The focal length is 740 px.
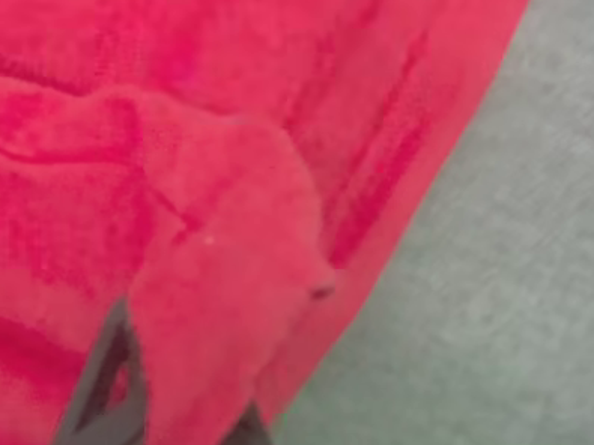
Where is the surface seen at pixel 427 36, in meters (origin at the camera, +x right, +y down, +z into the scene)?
(0.029, -0.042, 0.176)

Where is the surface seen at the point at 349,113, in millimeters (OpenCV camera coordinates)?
(11, -24, 168)

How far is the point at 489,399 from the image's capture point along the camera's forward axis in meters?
0.164

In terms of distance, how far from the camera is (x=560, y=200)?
0.176 m

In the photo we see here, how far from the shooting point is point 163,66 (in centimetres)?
16.0

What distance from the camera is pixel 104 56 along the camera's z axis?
6.37 inches

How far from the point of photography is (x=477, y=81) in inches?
6.97

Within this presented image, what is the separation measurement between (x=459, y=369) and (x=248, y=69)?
0.076 m

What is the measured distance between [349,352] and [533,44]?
0.279ft

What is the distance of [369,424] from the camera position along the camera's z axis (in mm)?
160

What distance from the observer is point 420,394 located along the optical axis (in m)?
0.163

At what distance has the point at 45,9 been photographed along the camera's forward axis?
16.4 centimetres

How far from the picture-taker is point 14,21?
16.3cm

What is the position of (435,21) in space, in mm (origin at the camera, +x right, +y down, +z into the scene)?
(31, -46, 177)
